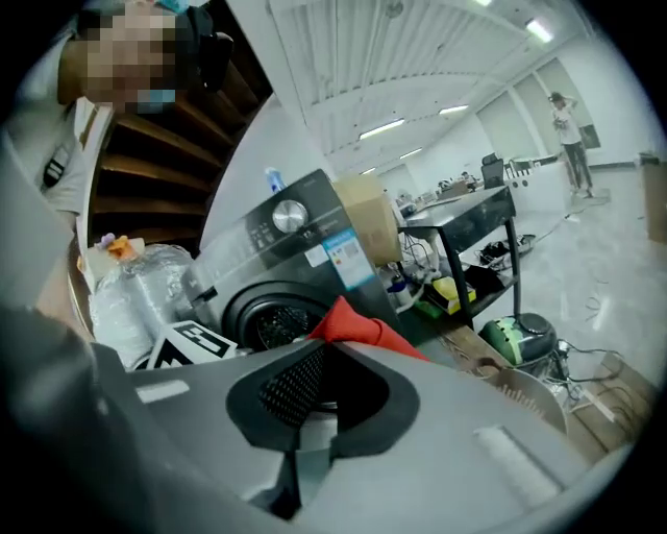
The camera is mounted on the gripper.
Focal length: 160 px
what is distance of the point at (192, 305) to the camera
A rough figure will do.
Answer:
roughly 0.43 metres
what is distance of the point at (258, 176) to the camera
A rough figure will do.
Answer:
roughly 1.40 metres
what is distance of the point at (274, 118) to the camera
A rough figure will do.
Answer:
roughly 1.28 metres
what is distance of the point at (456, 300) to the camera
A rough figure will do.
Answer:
roughly 0.67 metres
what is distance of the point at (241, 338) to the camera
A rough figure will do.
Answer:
roughly 0.42 metres
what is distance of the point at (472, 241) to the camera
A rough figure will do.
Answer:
roughly 0.52 metres
